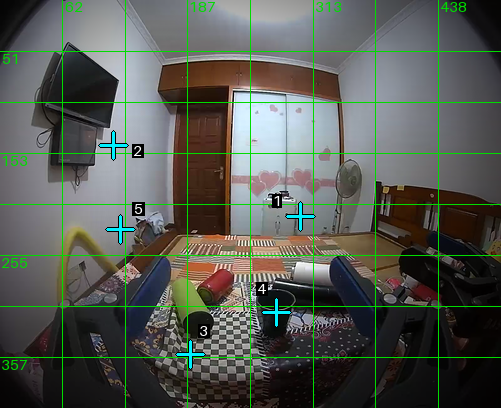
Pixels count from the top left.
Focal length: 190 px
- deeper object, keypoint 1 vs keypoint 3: keypoint 1
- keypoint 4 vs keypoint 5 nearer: keypoint 4
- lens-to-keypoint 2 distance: 1346 millimeters
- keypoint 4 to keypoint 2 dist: 1792 millimeters
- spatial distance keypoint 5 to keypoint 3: 1706 millimeters
